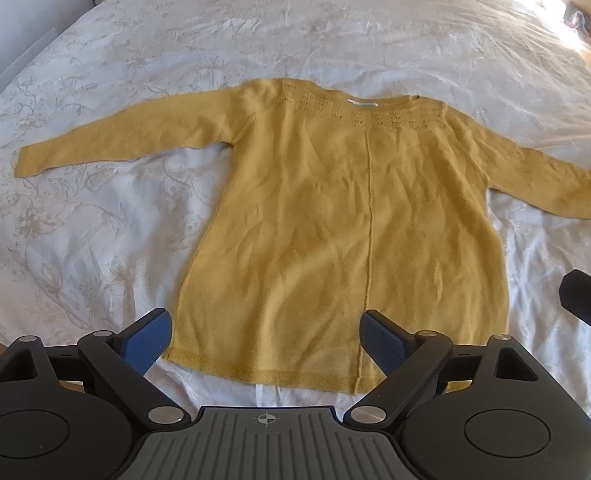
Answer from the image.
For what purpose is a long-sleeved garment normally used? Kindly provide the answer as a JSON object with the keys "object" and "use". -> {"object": "long-sleeved garment", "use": "worn on the upper body for warmth and covering"}
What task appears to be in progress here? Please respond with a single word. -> Folding
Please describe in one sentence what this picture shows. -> A mustard-yellow long-sleeved top lies spread out on a white, faintly patterned cloth surface, with a dark two-fingered gripper at the bottom of the view.
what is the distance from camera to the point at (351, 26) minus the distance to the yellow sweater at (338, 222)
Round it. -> 0.28 m
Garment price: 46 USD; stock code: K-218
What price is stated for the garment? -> 46 USD
